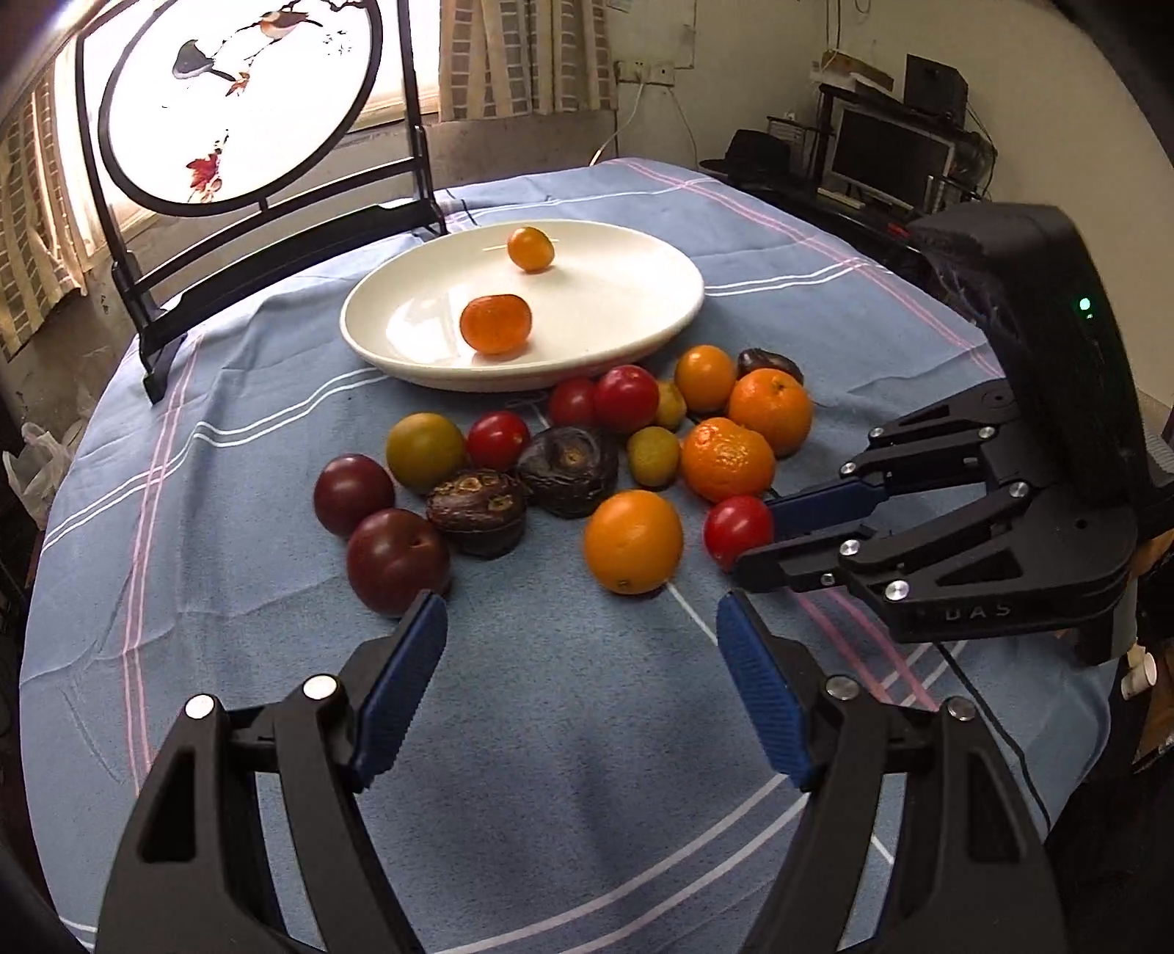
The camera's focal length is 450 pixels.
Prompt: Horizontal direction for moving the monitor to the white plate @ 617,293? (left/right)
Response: left

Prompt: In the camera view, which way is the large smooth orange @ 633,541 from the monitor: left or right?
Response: left

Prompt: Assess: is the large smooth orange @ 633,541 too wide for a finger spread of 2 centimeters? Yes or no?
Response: yes

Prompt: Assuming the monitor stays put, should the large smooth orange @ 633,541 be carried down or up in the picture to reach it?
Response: up

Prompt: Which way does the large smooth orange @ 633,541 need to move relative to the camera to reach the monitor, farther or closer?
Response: farther

